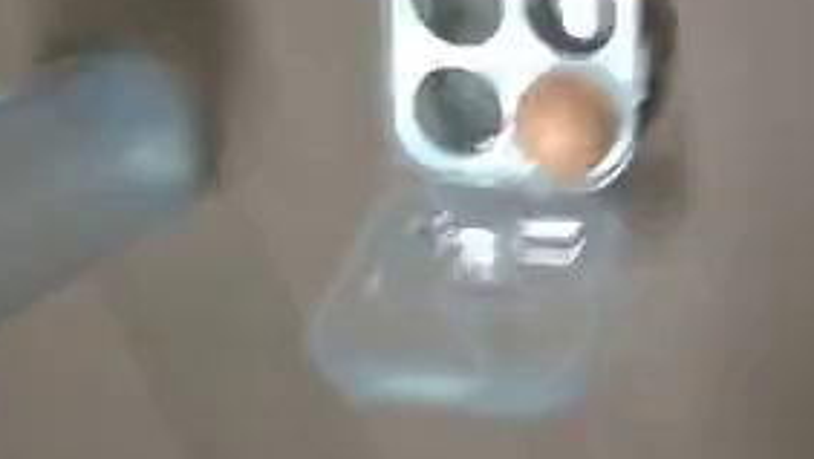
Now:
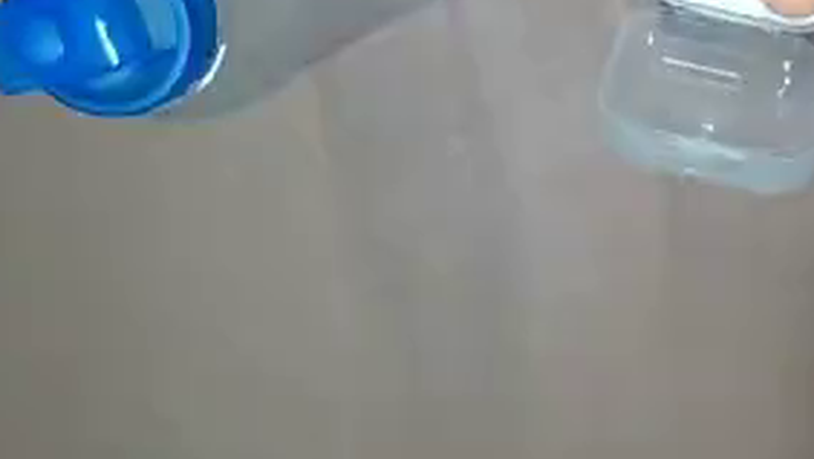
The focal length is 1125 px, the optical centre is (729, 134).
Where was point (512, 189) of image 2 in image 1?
[337, 384]
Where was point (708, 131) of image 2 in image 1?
[448, 356]
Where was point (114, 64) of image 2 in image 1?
out of view
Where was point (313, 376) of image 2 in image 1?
out of view
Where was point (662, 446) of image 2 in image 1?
out of view
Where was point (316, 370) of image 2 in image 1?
out of view
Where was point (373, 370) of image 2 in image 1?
out of view
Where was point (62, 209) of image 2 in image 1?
out of view
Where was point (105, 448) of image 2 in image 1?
out of view
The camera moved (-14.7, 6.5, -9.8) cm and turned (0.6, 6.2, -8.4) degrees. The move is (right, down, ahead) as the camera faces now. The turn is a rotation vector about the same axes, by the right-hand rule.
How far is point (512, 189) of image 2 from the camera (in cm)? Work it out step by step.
Same point in image 1: (337, 384)
Lens distortion: small
Corrected for the turn = (337, 384) rotated by (-0.6, -6.2, 8.4) degrees = (158, 336)
Parallax in x = 158 - 512 = -354 px
Pixels from centre = 158 - 729 = -571 px
Depth = (focal length * move right - pixels from centre * move ahead) / parallax = (1125 * (-14.7) - (-571) * (-9.8)) / (-354) = (-16537.5 - 5595.8) / (-354) = -22133.3 / (-354) = 62.5 cm
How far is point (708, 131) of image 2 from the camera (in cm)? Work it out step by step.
Same point in image 1: (448, 356)
Lens distortion: small
Corrected for the turn = (448, 356) rotated by (-0.6, -6.2, 8.4) degrees = (282, 322)
Parallax in x = 282 - 708 = -426 px
Pixels from centre = 282 - 729 = -447 px
Depth = (focal length * move right - pixels from centre * move ahead) / parallax = (1125 * (-14.7) - (-447) * (-9.8)) / (-426) = (-16537.5 - 4380.6) / (-426) = -20918.1 / (-426) = 49.1 cm
